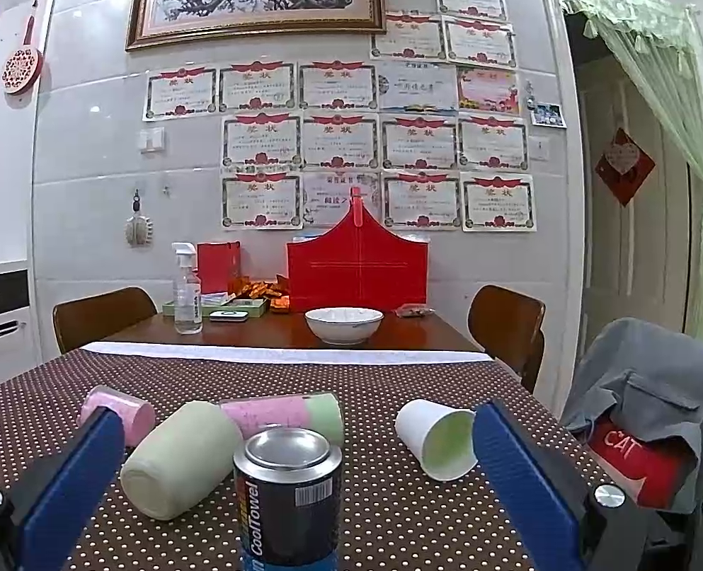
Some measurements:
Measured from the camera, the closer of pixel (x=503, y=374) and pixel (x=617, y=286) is pixel (x=503, y=374).
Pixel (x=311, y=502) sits 22 cm from the camera.
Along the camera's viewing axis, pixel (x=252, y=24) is 134 cm out.
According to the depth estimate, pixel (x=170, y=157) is 140 cm from the camera.
